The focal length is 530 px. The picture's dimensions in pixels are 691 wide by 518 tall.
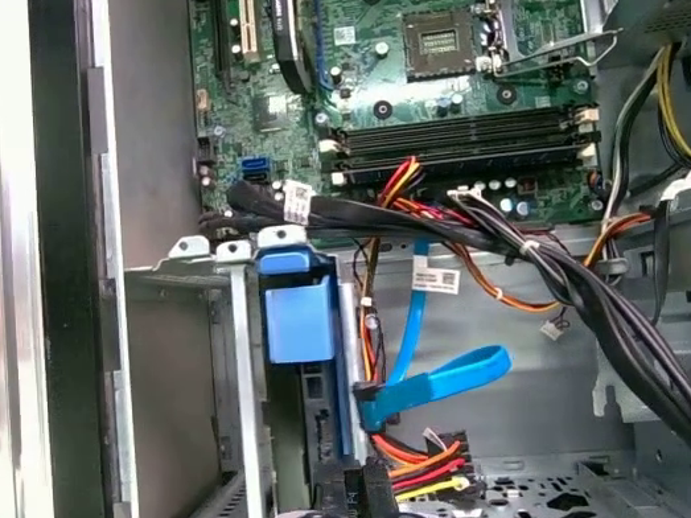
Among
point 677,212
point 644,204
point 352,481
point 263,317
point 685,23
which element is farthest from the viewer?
point 644,204

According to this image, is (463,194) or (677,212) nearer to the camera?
(677,212)

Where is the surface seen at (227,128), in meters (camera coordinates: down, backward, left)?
(-0.083, -0.337, 0.076)

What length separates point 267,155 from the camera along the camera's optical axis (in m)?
0.334

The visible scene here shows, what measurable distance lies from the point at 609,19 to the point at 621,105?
0.052m

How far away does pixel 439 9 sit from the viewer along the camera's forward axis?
33.2 centimetres

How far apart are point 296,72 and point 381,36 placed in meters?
0.083

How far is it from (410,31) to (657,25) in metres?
0.133

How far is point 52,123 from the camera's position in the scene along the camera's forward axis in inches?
7.00

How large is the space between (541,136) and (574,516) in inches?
8.16

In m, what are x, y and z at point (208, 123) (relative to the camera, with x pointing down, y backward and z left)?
(-0.087, -0.338, 0.089)

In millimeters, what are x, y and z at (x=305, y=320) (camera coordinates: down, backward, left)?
(22, -183, 14)

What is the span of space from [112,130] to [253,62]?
0.175 m

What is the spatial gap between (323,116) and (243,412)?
0.206 meters

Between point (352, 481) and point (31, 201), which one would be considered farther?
point (31, 201)

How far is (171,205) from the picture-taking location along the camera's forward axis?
28.7cm

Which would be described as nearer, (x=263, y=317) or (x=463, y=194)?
(x=263, y=317)

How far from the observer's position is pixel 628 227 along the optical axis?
0.284 m

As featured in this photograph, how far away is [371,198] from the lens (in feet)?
1.043

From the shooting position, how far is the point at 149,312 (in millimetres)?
248

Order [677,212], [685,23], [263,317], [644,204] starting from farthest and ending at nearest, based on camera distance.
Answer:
[644,204] > [685,23] > [677,212] > [263,317]

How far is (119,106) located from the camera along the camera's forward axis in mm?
238

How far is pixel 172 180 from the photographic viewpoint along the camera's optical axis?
29.3 cm
